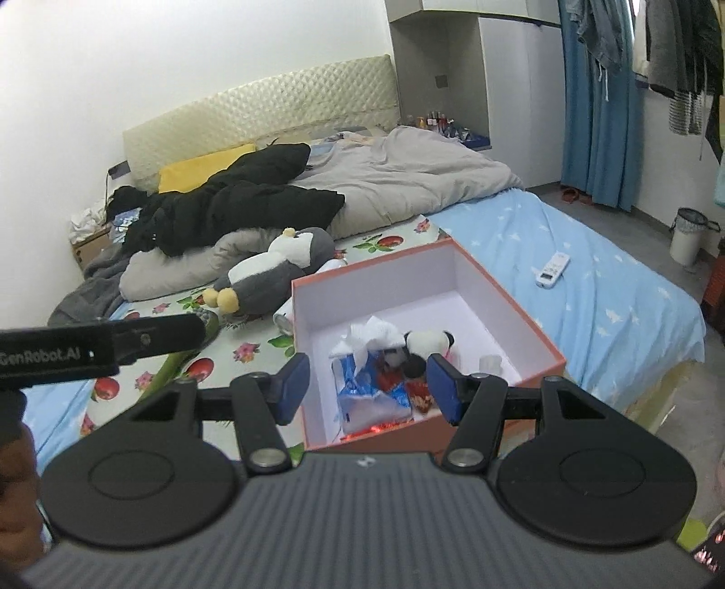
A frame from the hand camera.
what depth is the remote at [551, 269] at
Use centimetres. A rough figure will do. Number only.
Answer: 63
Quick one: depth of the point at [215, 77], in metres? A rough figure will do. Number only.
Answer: 1.69
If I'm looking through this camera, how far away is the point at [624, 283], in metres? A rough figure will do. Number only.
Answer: 0.56
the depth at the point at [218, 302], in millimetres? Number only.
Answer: 617
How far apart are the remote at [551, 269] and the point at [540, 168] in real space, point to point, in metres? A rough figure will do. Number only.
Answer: 1.85
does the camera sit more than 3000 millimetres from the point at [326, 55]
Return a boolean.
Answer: False
